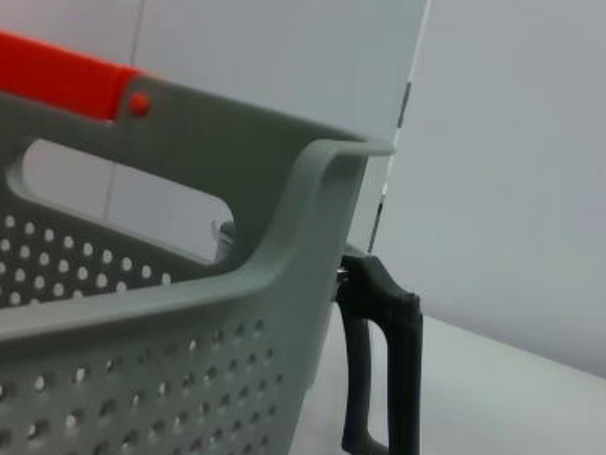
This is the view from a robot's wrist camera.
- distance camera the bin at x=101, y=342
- 21.2 cm
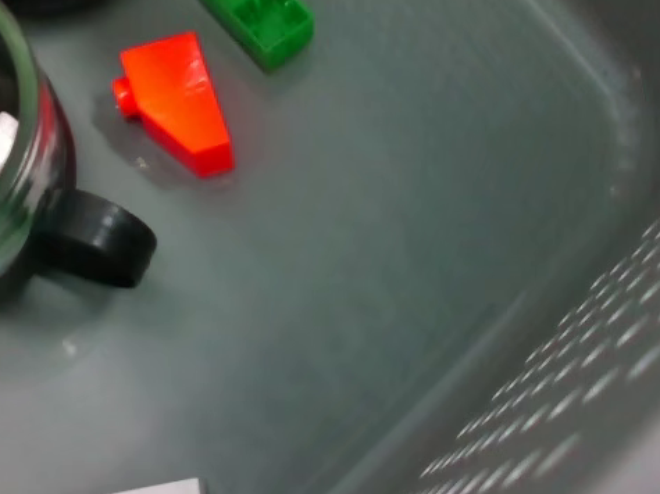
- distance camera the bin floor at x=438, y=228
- 21.0 cm
